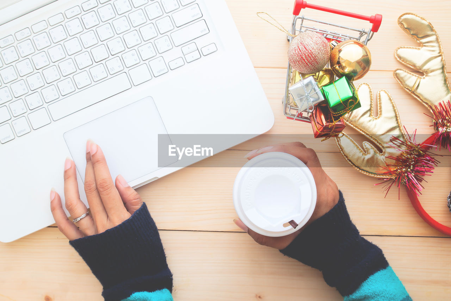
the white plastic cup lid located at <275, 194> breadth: 8.6 cm
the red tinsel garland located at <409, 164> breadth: 5.5 cm
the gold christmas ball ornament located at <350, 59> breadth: 3.9 cm
